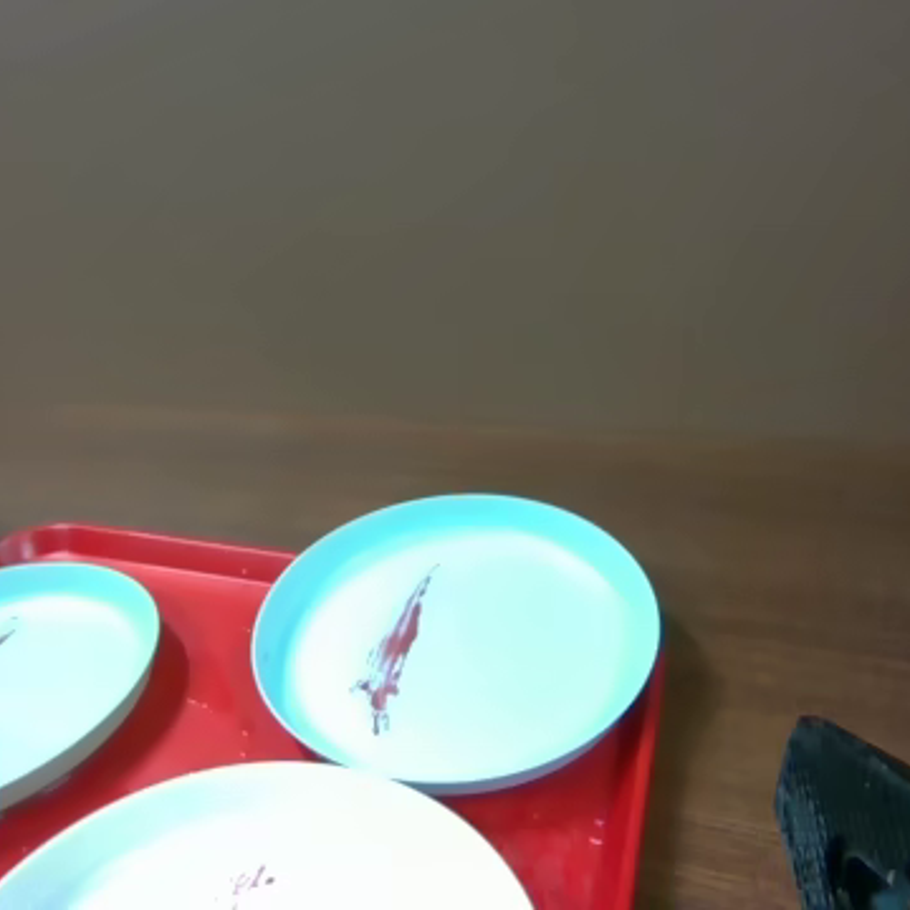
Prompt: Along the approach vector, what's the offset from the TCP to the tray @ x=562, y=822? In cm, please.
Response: ~14.5 cm

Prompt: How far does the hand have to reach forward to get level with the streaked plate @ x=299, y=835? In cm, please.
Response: ~14.0 cm

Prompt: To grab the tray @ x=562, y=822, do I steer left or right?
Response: Right

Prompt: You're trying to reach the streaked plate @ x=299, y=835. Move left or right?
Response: Left

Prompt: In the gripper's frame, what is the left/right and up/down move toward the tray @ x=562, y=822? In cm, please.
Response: 6.5 cm to the right, 17.8 cm down

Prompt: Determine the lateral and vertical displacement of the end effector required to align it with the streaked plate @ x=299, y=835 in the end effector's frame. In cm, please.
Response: 3.2 cm to the left, 17.8 cm down

